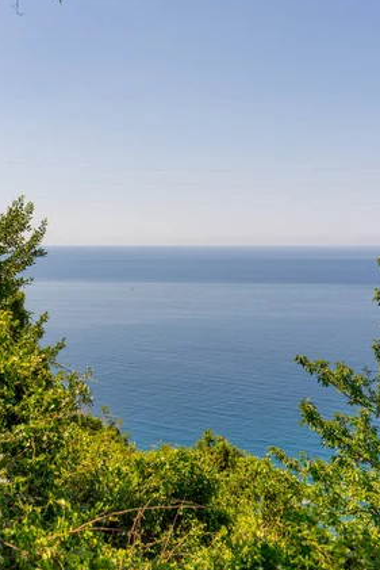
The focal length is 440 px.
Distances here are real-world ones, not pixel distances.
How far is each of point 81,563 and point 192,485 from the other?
8.04 metres

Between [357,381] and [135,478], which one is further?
[357,381]

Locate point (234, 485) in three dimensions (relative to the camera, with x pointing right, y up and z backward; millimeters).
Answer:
(1768, -7989, -18575)

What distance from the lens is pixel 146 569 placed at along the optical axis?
3.97m

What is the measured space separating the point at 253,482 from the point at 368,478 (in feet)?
28.8

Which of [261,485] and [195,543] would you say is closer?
[195,543]

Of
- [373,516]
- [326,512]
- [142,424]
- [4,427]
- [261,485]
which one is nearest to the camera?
[326,512]

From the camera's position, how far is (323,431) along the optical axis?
1123cm

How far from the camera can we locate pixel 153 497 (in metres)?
9.20

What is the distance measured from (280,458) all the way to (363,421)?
8.01 ft

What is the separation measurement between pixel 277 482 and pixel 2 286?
10.9 meters

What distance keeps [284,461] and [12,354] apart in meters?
8.37

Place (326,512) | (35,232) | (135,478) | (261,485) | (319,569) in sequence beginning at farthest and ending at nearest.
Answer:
(261,485) → (35,232) → (135,478) → (326,512) → (319,569)

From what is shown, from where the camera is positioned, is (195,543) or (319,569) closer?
(319,569)

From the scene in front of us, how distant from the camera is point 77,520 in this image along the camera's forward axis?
4906mm

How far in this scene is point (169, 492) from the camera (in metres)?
10.5

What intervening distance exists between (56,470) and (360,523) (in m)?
3.62

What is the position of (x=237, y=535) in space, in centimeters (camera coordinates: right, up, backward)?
(79, -420, -787)

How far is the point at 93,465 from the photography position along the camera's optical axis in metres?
8.56

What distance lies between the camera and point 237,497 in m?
17.3

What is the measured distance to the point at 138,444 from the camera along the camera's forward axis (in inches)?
1595

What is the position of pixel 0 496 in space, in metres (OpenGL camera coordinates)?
(-1.73, -1.91, -4.15)

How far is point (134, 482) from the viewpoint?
917 cm
